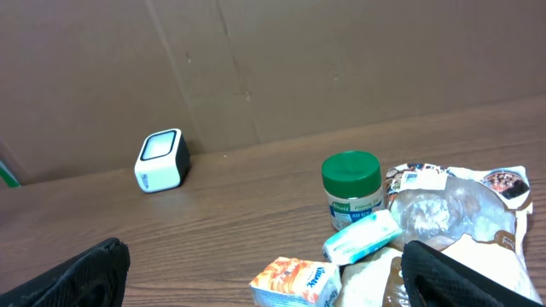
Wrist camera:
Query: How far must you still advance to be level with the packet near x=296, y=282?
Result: 0.102 m
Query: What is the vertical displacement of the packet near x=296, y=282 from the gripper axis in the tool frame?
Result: 0.134 m down
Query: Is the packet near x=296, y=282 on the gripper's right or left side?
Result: Right
